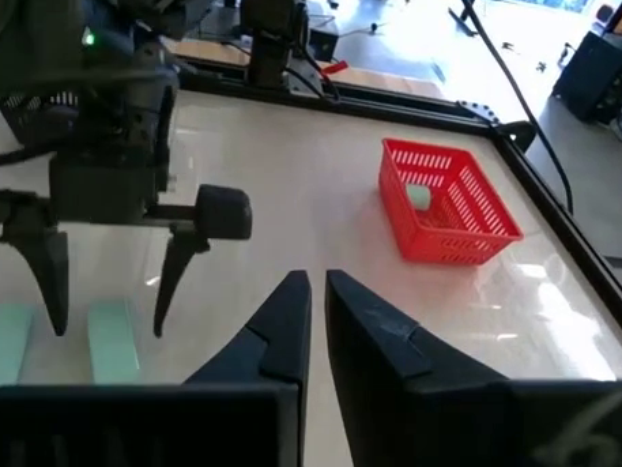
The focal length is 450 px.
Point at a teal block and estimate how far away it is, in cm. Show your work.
Pixel: (112, 336)
Endpoints: (90, 345), (134, 341)
Size in pixels = √((134 - 90)² + (345 - 341)²) = 44 px
True size ≈ 3.0 cm
Distance = focal length × true size / size in pixels = 450 × 3.0 / 44 = 30.7 cm
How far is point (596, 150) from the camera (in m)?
2.680
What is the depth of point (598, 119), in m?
2.961
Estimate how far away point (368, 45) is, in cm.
320.1
